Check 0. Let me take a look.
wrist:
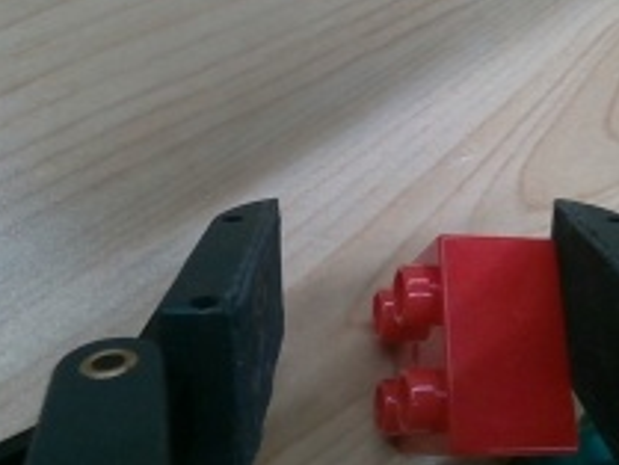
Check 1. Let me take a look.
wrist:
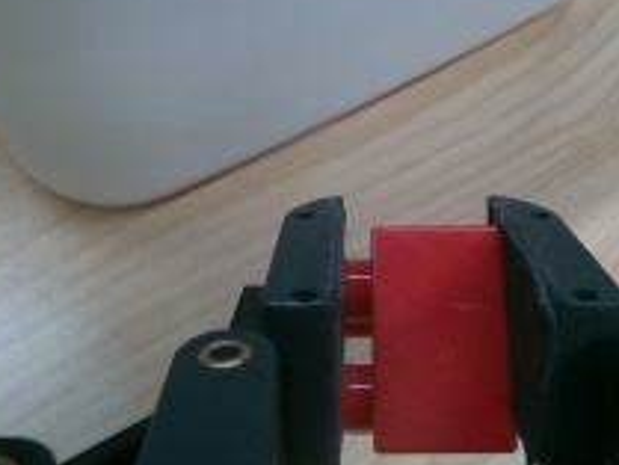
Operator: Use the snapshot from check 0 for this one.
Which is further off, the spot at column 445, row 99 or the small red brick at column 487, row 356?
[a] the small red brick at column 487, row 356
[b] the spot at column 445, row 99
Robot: [b]
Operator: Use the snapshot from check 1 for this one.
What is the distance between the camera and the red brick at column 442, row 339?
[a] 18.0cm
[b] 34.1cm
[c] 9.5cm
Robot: [c]
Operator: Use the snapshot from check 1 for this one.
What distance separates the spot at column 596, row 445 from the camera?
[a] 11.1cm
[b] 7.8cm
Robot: [b]
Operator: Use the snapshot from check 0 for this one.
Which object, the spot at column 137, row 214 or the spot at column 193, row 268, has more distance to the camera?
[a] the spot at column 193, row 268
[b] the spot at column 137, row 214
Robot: [b]
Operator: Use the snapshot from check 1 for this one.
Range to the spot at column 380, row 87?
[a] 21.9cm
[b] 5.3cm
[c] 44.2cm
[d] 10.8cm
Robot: [a]
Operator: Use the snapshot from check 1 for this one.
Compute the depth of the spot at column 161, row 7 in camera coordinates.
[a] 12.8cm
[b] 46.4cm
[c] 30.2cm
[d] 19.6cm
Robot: [a]
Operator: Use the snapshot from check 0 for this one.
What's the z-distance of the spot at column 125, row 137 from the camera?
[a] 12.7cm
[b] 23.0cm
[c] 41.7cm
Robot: [a]
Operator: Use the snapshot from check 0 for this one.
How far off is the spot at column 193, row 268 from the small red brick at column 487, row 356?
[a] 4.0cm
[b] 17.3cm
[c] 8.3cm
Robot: [a]
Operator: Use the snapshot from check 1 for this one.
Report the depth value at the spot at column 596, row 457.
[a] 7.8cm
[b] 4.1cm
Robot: [a]
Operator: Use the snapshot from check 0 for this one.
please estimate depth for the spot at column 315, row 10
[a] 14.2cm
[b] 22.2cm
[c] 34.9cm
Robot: [a]
